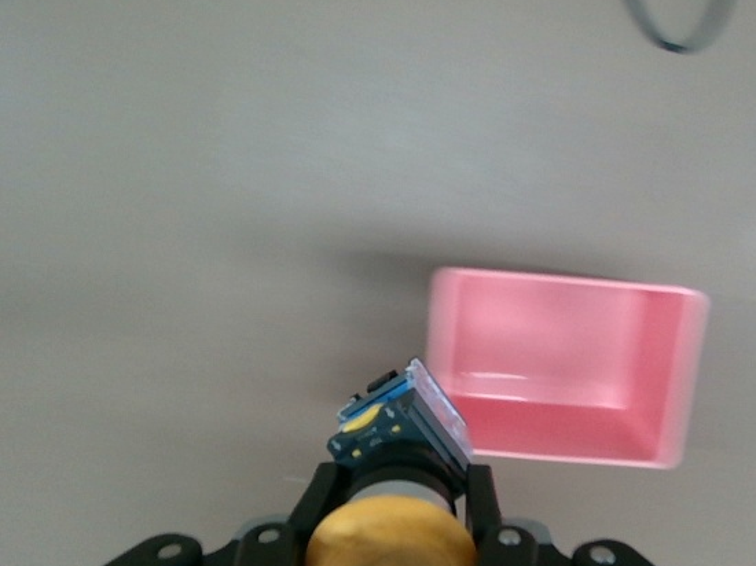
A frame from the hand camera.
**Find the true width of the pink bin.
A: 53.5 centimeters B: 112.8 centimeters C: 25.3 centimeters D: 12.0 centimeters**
D: 12.0 centimeters

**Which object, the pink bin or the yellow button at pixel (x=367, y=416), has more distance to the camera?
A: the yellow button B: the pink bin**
B: the pink bin

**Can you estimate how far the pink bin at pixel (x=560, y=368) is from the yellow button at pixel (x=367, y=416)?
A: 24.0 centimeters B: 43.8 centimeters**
A: 24.0 centimeters

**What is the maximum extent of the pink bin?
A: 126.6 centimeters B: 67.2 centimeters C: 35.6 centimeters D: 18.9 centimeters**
D: 18.9 centimeters

